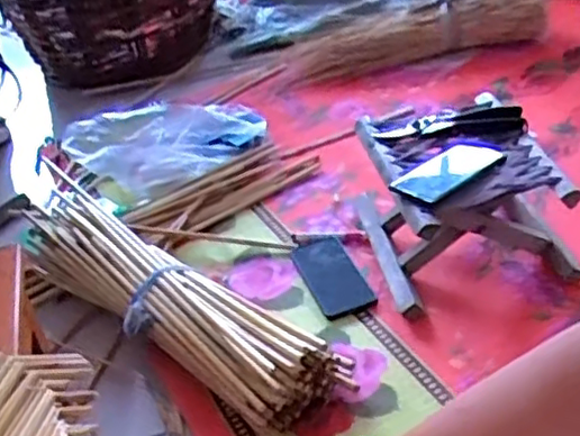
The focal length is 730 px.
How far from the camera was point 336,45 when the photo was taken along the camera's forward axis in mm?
1431

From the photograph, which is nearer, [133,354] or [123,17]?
[133,354]

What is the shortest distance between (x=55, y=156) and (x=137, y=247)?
488mm

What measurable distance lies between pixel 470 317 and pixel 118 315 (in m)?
0.472

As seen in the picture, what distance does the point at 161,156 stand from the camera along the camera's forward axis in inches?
47.80

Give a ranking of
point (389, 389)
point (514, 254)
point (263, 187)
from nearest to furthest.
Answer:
point (389, 389) → point (514, 254) → point (263, 187)

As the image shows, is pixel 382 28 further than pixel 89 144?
Yes

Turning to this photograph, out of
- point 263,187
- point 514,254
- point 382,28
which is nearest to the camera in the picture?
point 514,254

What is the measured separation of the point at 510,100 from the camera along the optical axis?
4.366 ft

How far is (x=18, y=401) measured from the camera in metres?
0.619

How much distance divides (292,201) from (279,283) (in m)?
0.194

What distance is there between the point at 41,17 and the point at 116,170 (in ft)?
1.659

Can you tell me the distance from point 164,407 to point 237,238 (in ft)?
1.047

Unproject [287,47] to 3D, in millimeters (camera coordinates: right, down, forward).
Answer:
(-6, -346, 1500)

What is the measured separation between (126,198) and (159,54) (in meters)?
0.427

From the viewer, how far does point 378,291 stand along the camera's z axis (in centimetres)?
100.5

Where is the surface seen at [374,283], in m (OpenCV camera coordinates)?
(0.118, 0.092, 1.019)

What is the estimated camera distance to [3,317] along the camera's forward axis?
0.775m

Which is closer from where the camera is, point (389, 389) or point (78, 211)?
point (389, 389)

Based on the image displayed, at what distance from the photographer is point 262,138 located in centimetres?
128.0

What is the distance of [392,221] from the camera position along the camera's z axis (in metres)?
1.081

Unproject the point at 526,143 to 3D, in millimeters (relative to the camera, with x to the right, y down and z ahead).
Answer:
(313, -99, 967)

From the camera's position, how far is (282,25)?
1695 millimetres
